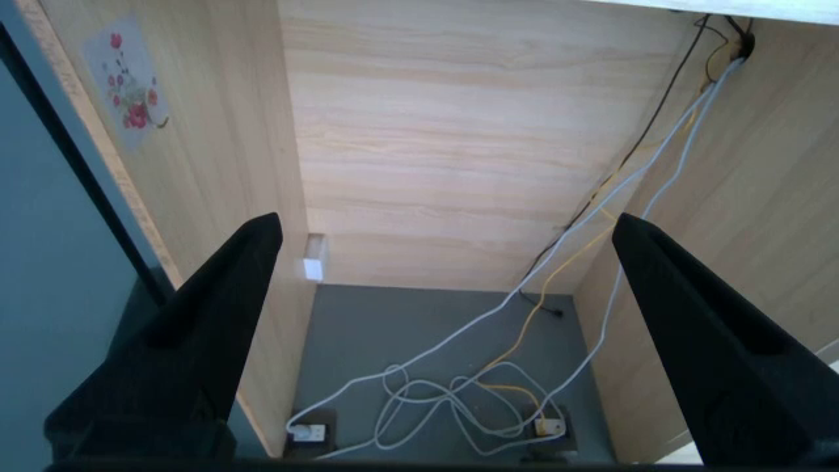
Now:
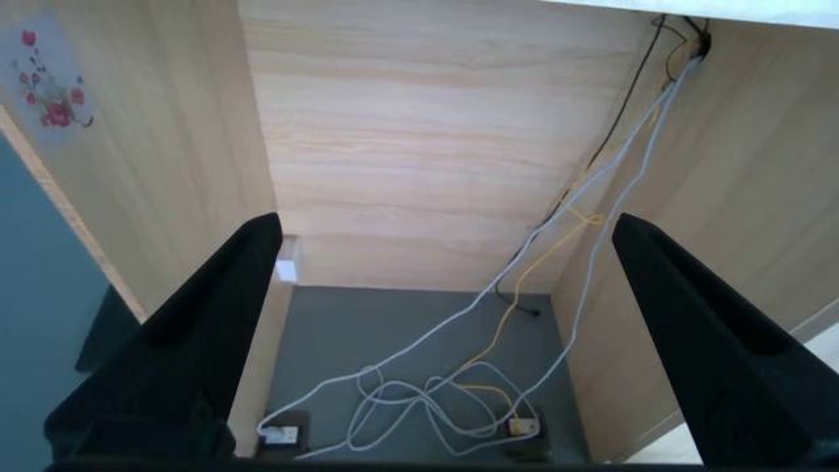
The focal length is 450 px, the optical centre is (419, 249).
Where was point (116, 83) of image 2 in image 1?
[181, 83]
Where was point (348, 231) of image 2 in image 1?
[374, 230]
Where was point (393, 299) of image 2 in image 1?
[417, 298]
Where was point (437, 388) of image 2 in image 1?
[462, 388]
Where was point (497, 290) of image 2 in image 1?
[521, 290]
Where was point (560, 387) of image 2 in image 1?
[585, 388]
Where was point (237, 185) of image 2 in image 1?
[275, 184]
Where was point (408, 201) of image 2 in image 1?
[436, 200]
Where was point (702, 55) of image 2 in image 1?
[743, 57]
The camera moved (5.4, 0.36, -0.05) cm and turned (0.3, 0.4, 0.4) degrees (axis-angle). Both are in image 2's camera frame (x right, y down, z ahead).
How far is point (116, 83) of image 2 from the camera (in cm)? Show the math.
Match in image 1: (181, 83)
Lens distortion: small
With the camera's turn undone = (181, 83) rotated by (-0.3, -0.4, -0.4) degrees = (176, 87)
Disparity in x = 176 - 116 = 60 px
Pixels from centre = 176 - 419 = -243 px
Depth = (focal length * move right - pixels from centre * move ahead) / disparity = (450 * 5.4 - (-243) * (-0.05)) / 60 = (2430 - 12.15) / 60 = 2417.85 / 60 = 40.3 cm
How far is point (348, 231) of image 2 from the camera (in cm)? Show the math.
Match in image 1: (374, 230)
Lens distortion: small
With the camera's turn undone = (374, 230) rotated by (-0.3, -0.4, -0.4) degrees = (371, 233)
Disparity in x = 371 - 348 = 23 px
Pixels from centre = 371 - 419 = -48 px
Depth = (focal length * move right - pixels from centre * move ahead) / disparity = (450 * 5.4 - (-48) * (-0.05)) / 23 = (2430 - 2.4) / 23 = 2427.6 / 23 = 105.5 cm
